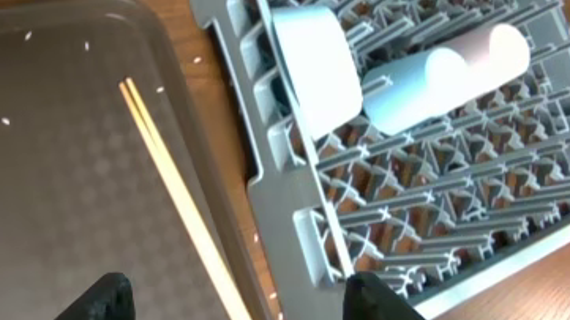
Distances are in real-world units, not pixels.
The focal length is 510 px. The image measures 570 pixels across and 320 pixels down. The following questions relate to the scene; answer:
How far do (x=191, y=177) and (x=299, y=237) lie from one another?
104 mm

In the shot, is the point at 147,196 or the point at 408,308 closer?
the point at 408,308

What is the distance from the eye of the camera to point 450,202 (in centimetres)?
56.9

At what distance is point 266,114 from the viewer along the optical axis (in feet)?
1.386

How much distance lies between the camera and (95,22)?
42.2 cm

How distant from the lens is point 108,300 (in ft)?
0.261

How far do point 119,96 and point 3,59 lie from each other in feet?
0.308

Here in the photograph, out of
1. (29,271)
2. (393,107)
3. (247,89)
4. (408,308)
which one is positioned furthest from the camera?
(393,107)

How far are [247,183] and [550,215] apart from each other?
0.388 meters

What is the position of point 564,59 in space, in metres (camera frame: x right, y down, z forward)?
(0.363, -0.133, 0.691)

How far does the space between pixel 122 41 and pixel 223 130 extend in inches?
4.68

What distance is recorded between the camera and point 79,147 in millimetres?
395

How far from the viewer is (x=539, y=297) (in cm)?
63.3

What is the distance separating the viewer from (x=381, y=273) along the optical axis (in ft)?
1.592

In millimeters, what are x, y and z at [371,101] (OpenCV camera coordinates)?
(84, -58, 513)

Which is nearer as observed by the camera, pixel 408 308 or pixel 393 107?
pixel 408 308

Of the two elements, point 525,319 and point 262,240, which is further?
point 525,319

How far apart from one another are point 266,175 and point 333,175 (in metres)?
0.098

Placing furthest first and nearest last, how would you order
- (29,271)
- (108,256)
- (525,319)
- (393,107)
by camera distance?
(525,319) → (393,107) → (108,256) → (29,271)

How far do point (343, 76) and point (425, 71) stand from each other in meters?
0.102

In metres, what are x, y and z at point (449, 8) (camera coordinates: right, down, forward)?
(0.202, -0.189, 0.640)

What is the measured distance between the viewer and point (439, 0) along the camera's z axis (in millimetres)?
634

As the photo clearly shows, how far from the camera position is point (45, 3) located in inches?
15.78
